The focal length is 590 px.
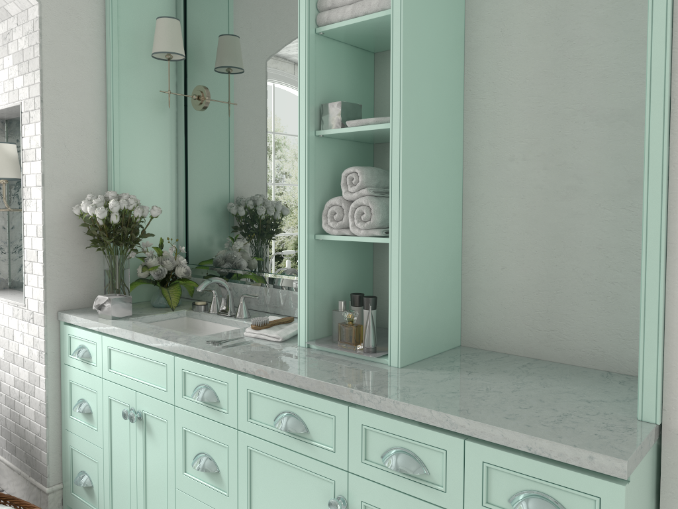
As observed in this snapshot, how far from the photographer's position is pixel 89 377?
2.93 meters

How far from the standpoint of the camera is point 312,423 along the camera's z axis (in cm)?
196

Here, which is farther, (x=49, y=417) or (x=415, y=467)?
(x=49, y=417)

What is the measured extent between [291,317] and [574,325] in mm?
1216

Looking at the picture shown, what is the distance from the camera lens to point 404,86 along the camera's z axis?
2030mm

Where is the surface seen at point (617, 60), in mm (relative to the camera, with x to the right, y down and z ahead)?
(942, -572, 1985)

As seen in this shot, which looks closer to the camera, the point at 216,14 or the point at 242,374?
the point at 242,374

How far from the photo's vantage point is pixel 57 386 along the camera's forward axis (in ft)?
10.3

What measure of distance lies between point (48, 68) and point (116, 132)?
0.46 m

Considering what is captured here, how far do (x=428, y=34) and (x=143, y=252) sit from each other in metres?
2.02

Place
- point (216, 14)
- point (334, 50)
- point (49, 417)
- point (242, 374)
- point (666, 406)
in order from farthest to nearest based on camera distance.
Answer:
point (216, 14) → point (49, 417) → point (334, 50) → point (242, 374) → point (666, 406)

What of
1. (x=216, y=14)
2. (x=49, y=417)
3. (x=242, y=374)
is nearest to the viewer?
(x=242, y=374)

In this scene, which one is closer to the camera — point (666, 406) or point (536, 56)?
point (666, 406)

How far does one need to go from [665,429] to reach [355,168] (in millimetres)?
1301

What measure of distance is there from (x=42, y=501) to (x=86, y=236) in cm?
145

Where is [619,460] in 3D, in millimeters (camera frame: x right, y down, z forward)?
(635, 523, 1329)

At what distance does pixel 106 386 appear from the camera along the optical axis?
283 cm

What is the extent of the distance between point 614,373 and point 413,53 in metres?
1.31

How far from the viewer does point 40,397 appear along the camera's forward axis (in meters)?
3.13

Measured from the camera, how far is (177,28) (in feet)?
10.6

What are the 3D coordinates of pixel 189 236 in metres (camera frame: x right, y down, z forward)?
(-0.91, 0.04, 3.56)

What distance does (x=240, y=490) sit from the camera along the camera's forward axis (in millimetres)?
2204

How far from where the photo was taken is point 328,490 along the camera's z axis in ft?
6.31
